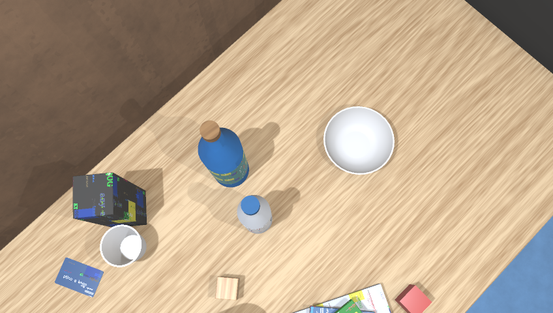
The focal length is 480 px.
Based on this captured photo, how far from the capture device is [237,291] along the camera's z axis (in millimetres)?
931

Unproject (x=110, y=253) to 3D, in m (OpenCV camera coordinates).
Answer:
(-0.322, 0.189, 0.930)

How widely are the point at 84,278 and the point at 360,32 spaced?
2.579ft

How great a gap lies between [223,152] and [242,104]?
10.99 inches

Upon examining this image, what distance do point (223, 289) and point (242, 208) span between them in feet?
0.777

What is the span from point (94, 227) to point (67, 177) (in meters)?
0.203

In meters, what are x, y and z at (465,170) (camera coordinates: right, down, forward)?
(0.396, 0.029, 1.004)

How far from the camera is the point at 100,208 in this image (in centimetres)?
79.6

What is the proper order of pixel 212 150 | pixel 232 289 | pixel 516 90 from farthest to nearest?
pixel 516 90
pixel 232 289
pixel 212 150

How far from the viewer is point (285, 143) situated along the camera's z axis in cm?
102.4

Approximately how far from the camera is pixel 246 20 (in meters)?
1.215

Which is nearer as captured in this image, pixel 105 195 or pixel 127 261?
pixel 105 195

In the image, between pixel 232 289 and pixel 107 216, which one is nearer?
pixel 107 216

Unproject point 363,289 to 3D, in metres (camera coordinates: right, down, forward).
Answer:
(0.171, 0.261, 0.941)

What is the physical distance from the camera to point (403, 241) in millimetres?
973

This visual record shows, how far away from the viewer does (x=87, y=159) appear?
1132 millimetres

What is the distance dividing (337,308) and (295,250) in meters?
0.141

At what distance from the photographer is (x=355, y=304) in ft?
2.910

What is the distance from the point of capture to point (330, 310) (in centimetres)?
90.6

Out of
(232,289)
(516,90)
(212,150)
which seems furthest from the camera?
(516,90)

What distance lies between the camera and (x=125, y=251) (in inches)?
38.32

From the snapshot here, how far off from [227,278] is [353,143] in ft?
1.248
